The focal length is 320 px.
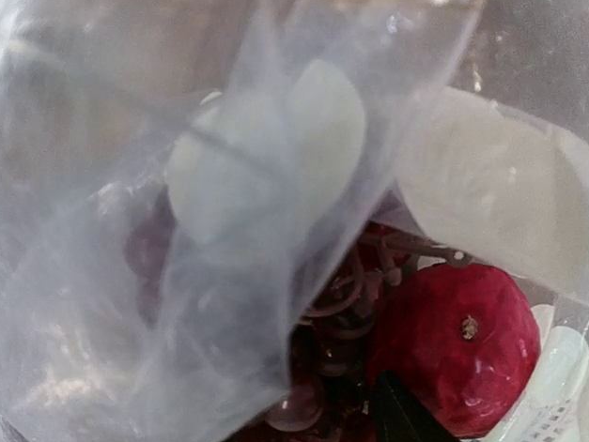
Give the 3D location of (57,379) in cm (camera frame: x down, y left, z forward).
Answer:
(7.8, 11.7, 11.3)

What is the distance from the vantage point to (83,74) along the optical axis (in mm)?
116

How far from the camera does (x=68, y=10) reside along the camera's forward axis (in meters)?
0.11

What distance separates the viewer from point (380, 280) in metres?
0.10

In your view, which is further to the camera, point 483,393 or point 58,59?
point 58,59

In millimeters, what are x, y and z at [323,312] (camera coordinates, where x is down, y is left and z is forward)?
(30, -10, 103)

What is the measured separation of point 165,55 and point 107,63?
29mm

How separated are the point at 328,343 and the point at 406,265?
0.04 meters

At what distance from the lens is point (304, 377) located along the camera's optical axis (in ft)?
0.33

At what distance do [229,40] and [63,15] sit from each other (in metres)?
0.10

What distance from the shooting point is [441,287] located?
0.310 feet

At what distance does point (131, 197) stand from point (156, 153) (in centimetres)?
2.1

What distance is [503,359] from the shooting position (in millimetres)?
79

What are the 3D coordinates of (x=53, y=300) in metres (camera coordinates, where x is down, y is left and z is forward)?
(0.038, 0.113, 0.116)

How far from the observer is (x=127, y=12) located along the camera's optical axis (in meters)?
0.12

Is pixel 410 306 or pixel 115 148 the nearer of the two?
pixel 410 306

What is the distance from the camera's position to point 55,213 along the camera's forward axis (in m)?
0.12

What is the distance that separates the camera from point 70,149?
117 millimetres

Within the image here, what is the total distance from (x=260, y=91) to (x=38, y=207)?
0.379ft

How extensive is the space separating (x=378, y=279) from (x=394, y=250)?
11mm

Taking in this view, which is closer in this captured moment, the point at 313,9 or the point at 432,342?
the point at 432,342
